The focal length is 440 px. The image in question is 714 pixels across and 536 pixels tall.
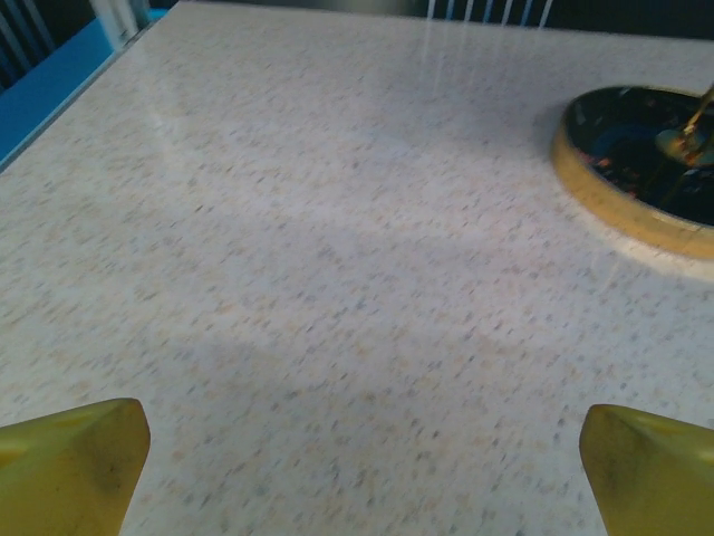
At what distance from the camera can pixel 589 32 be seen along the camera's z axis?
42.5cm

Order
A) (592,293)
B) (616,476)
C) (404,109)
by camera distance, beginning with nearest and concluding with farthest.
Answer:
(616,476)
(592,293)
(404,109)

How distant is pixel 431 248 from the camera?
240mm

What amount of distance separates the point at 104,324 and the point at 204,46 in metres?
0.294

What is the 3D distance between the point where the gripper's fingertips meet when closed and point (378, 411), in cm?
9.3

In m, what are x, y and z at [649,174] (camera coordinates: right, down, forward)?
(0.172, -0.054, 0.252)

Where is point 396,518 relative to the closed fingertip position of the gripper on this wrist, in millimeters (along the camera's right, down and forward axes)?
(13, 57, 63)

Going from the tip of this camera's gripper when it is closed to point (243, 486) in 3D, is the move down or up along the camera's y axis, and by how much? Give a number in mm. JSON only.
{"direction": "down", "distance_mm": 48}

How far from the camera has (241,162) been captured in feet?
0.935

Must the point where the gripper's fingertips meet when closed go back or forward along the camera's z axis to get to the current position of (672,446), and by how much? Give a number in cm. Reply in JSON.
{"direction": "back", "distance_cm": 2.2}

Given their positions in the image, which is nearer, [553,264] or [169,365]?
[169,365]

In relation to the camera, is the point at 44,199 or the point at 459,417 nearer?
the point at 459,417

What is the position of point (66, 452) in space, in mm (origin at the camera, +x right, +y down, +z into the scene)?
(-48, 31, 71)

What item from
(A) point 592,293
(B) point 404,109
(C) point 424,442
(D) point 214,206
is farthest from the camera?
(B) point 404,109

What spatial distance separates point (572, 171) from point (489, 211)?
0.060 metres

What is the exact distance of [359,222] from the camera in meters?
0.252

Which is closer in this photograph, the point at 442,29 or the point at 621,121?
the point at 621,121

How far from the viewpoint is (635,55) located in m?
0.397

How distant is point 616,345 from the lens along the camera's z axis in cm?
20.4

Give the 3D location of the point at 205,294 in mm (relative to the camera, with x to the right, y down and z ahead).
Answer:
(-76, 13, 218)

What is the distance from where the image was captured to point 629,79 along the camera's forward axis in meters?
0.368

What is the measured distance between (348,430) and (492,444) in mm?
58

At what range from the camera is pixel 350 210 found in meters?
0.258

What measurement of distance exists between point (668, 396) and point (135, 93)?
1.297 feet

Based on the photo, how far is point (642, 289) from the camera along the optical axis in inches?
8.86

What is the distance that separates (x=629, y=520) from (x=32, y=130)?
1.404ft

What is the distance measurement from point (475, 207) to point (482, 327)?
3.35 inches
